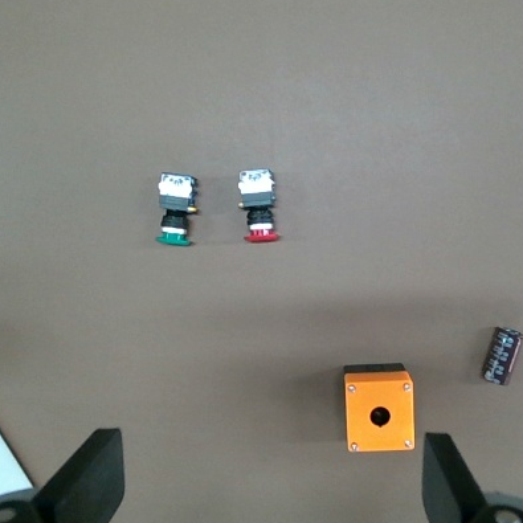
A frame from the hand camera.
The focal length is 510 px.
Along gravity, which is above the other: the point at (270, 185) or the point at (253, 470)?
The point at (270, 185).
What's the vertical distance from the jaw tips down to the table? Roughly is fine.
44 centimeters.
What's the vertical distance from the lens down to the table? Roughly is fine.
59 centimeters.
